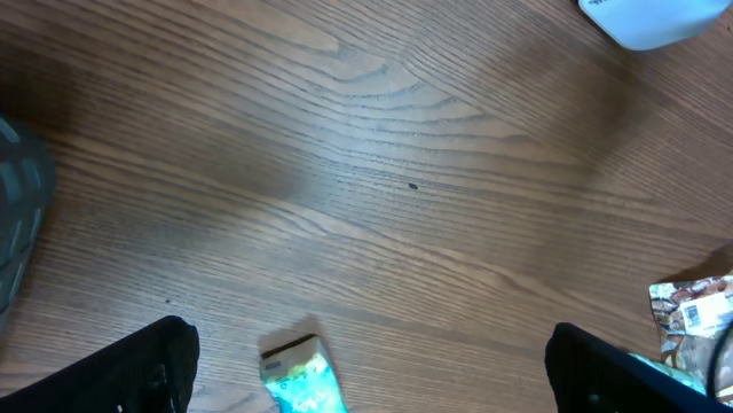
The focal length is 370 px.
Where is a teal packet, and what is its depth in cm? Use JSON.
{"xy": [296, 371], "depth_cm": 27.9}
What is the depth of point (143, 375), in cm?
7.9
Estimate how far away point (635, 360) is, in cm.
7.2
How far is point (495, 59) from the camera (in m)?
0.299
